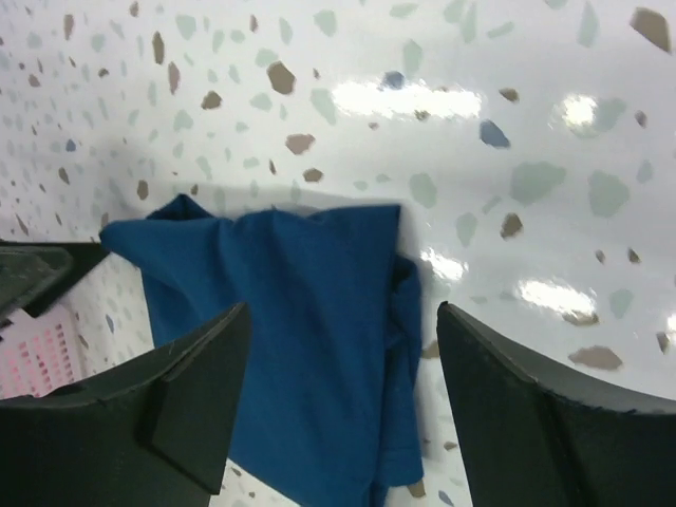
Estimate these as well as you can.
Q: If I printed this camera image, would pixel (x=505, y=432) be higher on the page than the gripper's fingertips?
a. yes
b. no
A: b.
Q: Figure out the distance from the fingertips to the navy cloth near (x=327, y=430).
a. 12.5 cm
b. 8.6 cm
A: a.
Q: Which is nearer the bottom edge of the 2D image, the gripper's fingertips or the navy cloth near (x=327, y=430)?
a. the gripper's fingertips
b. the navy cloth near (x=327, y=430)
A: b.
